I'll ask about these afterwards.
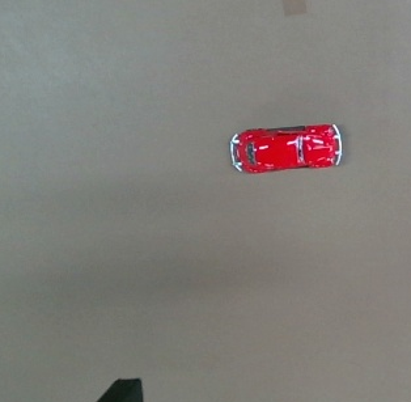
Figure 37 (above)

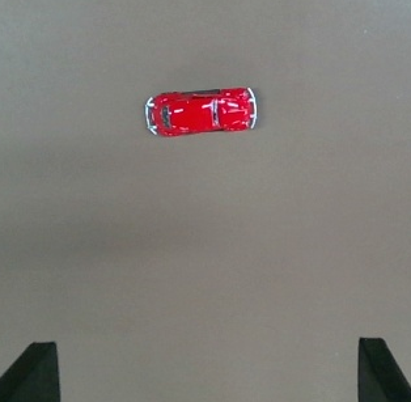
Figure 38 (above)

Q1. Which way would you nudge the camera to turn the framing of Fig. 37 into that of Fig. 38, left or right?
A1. Right.

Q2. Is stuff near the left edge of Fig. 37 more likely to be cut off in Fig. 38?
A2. Yes.

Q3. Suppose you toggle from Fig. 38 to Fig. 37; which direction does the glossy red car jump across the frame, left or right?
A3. Right.

